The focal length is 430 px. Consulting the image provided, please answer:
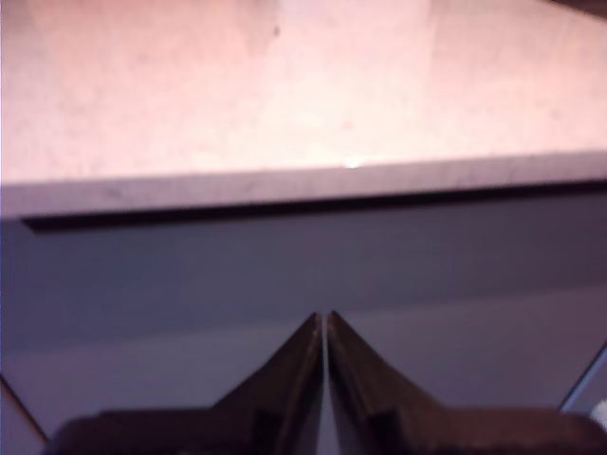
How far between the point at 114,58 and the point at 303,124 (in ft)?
0.56

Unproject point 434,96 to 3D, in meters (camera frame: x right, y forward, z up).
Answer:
(0.078, 0.279, 0.090)

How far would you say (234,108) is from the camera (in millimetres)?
232

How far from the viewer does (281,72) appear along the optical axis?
0.31 meters

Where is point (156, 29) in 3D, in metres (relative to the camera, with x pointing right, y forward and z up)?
(-0.138, 0.377, 0.180)

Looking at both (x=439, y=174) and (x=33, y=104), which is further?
(x=33, y=104)

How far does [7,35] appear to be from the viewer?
35.1 cm

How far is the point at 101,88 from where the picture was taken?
25.1cm

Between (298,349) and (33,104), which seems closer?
(298,349)

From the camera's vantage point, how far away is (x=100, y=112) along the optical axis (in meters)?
0.22

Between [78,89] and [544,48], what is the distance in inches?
14.58

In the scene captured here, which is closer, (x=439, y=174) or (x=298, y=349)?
(x=298, y=349)

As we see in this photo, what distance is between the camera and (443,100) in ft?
0.90

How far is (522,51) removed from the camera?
14.60 inches

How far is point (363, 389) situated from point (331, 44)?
13.93 inches

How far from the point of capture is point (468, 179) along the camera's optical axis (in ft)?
0.65

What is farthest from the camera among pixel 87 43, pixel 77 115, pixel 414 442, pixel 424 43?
pixel 424 43

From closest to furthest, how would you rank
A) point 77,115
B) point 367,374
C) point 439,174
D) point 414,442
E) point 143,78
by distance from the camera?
point 414,442 < point 367,374 < point 439,174 < point 77,115 < point 143,78

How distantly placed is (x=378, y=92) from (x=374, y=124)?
0.07 m

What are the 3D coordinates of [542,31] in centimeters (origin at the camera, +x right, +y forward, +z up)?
(23.0, 43.3, 20.5)

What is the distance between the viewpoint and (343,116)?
0.23 meters

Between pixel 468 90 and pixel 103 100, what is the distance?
0.738ft

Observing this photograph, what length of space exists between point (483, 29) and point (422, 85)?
0.20 meters
